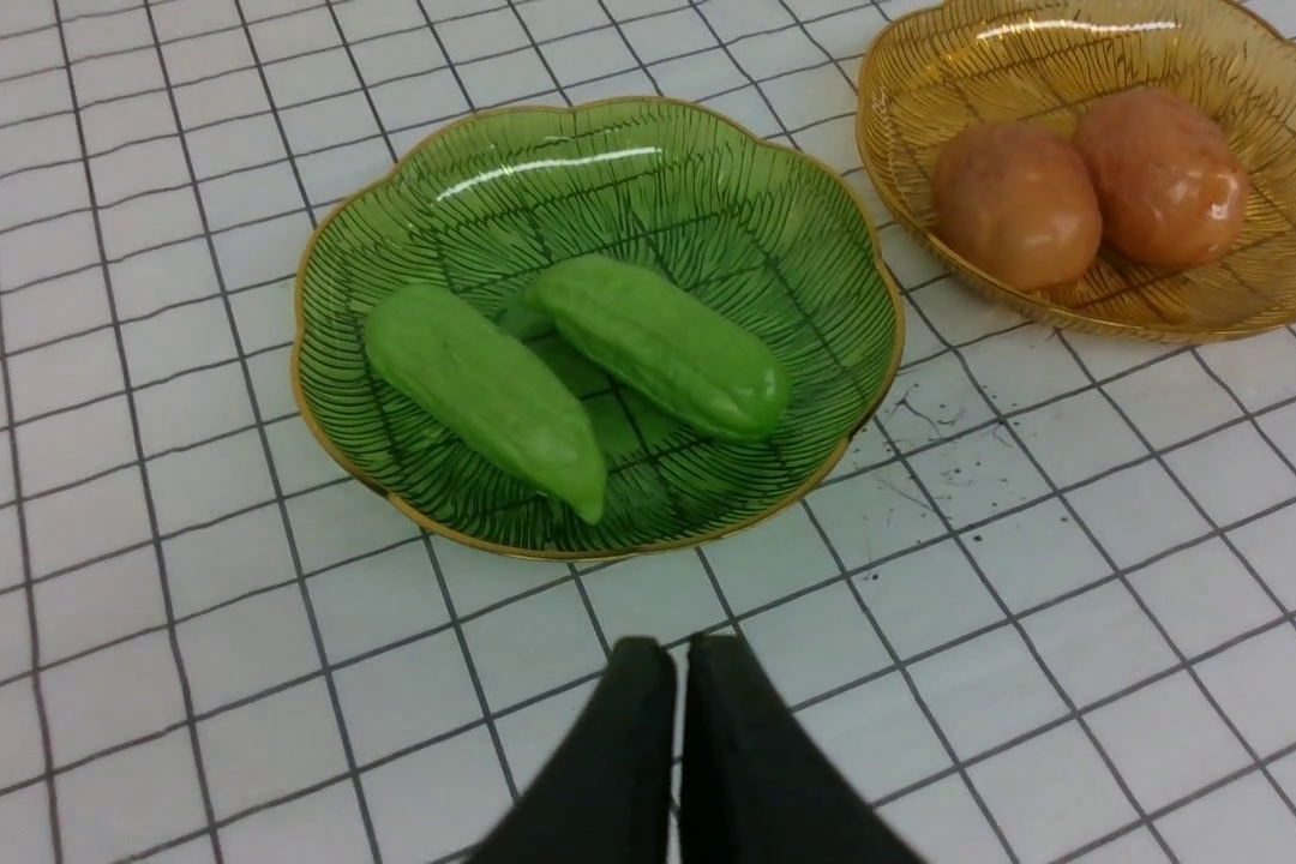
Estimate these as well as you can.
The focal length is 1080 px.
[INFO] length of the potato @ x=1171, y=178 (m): 0.083
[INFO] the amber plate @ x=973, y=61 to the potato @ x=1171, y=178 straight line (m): 0.149
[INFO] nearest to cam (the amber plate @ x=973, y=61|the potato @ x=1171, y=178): potato
